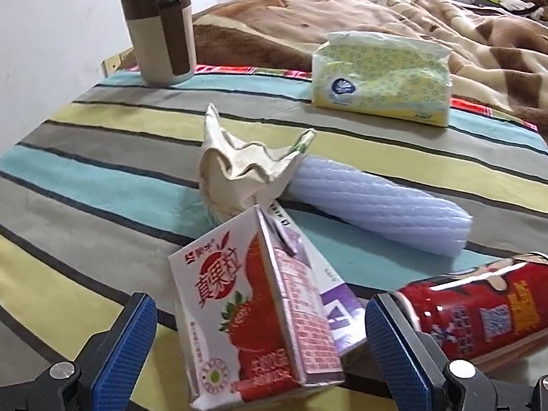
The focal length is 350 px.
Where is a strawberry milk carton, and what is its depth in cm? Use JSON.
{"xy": [260, 323], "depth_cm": 11.6}
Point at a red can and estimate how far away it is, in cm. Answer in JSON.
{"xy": [487, 312], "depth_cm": 10.9}
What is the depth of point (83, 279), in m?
0.197
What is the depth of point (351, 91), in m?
0.307
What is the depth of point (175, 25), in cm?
32.9
